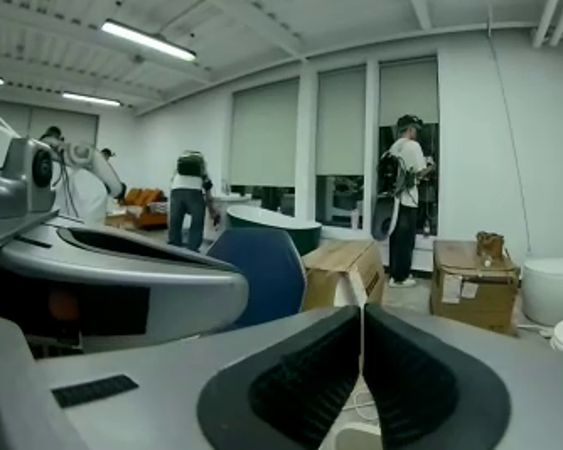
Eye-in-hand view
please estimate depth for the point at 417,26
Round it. 2.00m.
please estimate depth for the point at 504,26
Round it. 1.40m.
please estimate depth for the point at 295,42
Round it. 2.88m.
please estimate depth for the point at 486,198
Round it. 1.99m.
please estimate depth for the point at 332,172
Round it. 3.32m.
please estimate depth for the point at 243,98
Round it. 4.22m.
